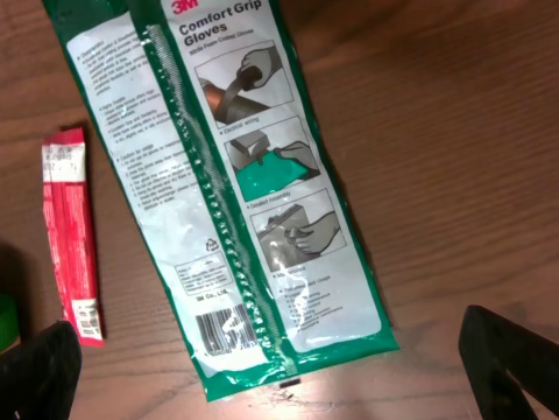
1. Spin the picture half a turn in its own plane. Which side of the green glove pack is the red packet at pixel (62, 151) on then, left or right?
right
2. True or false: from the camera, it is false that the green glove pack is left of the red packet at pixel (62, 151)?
true
